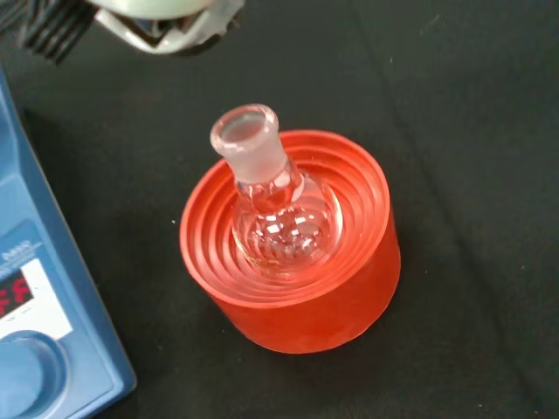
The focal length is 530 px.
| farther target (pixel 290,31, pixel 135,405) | pixel 290,31 |
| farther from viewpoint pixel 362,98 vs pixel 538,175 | pixel 362,98 |
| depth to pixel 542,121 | 28.3 centimeters |
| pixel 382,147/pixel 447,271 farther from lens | pixel 382,147 |
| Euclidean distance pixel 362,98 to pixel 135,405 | 21.0 centimeters |
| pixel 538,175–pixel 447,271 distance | 7.0 centimeters |
